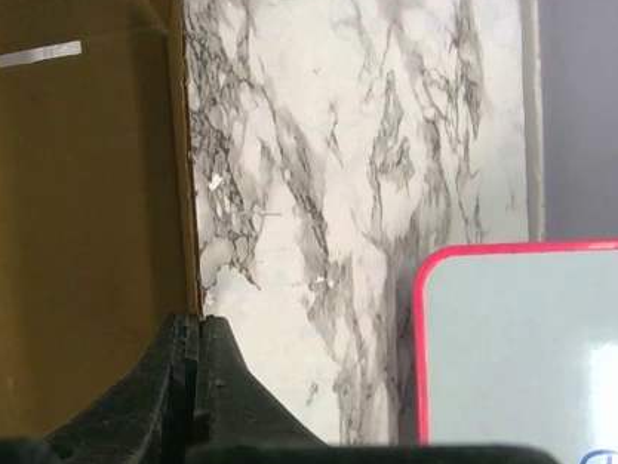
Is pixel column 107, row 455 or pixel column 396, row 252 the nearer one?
pixel column 107, row 455

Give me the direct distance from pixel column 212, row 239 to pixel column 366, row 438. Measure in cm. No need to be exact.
16 centimeters

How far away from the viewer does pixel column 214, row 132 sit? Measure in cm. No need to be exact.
30 centimeters

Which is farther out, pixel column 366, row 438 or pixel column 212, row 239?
pixel column 366, row 438

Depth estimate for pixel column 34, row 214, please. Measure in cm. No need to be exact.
20 centimeters

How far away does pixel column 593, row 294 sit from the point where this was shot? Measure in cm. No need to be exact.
37 centimeters

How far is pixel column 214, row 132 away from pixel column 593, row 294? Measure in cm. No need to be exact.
23 centimeters

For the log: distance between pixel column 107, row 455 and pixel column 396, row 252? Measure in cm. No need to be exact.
34 centimeters

